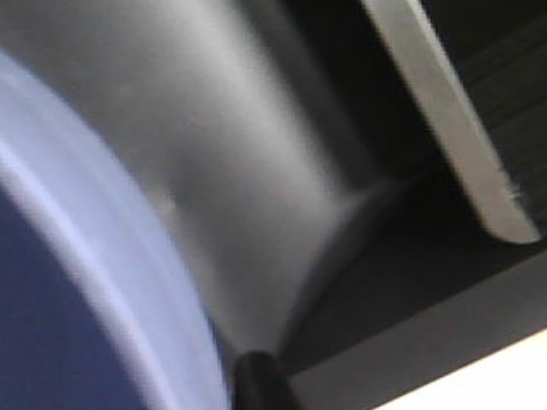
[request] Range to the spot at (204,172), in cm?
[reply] about 32.9 centimeters
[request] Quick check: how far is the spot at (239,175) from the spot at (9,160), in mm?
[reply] about 260 millimeters
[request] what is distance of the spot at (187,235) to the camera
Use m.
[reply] about 0.329 meters
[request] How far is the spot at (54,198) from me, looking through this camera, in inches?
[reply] about 3.1 inches
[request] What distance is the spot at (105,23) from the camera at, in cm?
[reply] about 29.9 centimeters
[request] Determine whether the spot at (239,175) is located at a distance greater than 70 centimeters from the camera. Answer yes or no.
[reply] no
